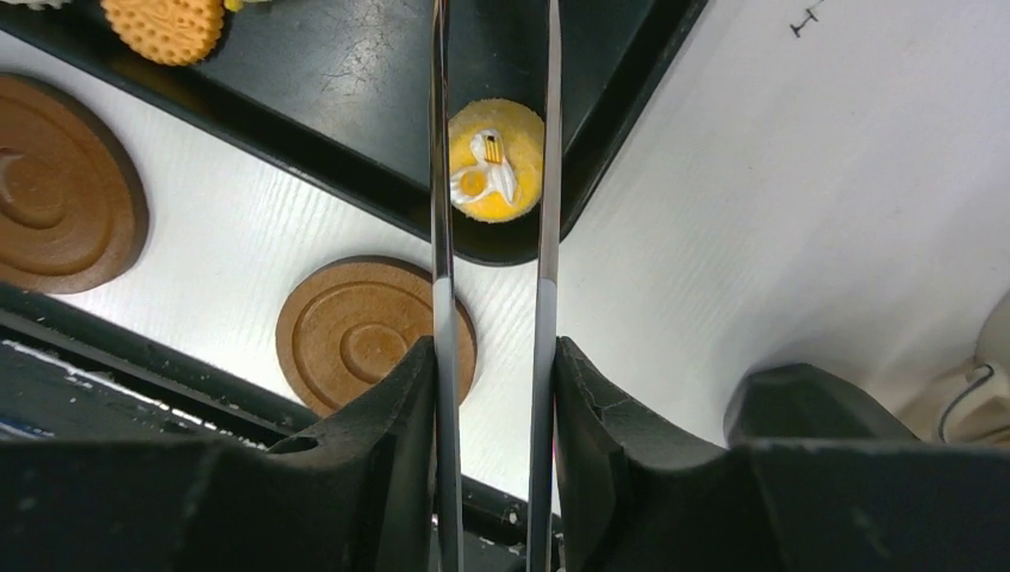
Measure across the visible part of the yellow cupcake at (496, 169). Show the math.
True size ~ 5.3 cm
Edges: (496, 99), (496, 222)
Size in pixels = 222 - 99 = 123 px
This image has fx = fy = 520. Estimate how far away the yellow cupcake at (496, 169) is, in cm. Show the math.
Depth = focal length * true size / size in pixels = 520 * 5.3 / 123 = 22.4 cm
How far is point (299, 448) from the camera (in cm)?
7.1
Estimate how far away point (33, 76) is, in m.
0.239
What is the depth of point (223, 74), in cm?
23.4
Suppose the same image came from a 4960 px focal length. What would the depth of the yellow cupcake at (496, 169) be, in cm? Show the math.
Depth = focal length * true size / size in pixels = 4960 * 5.3 / 123 = 213.7 cm
